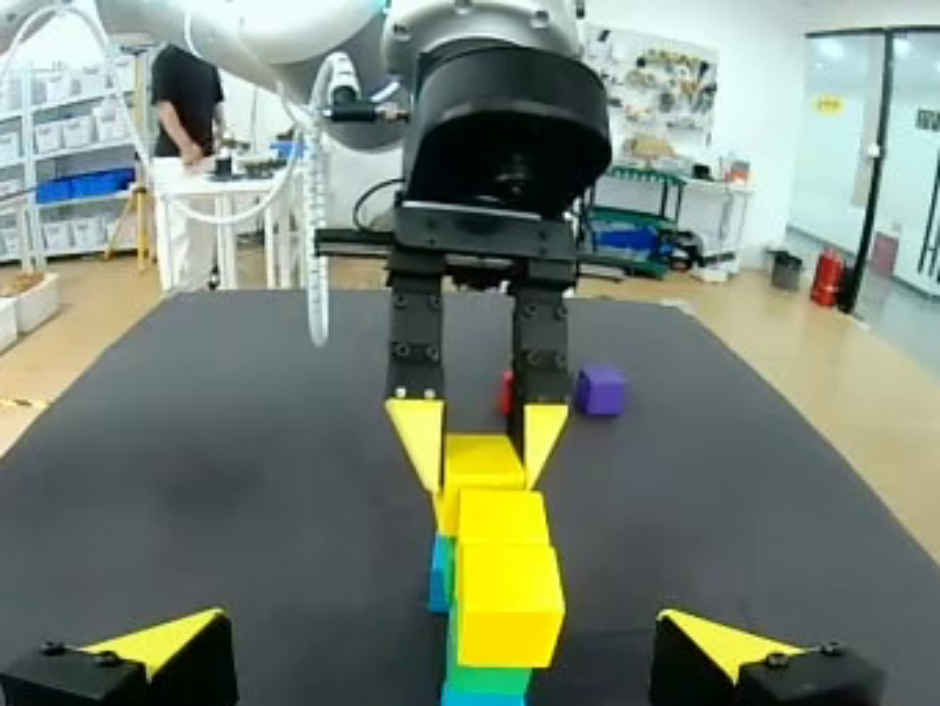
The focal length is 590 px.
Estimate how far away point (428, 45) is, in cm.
22.3
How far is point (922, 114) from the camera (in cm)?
268.7
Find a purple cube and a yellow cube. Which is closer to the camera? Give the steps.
Purple cube: pixel (602, 381), depth ≈ 45.1 cm
Yellow cube: pixel (505, 580), depth ≈ 17.5 cm
Comparison: 17.5 < 45.1
Answer: yellow cube
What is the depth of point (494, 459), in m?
0.234
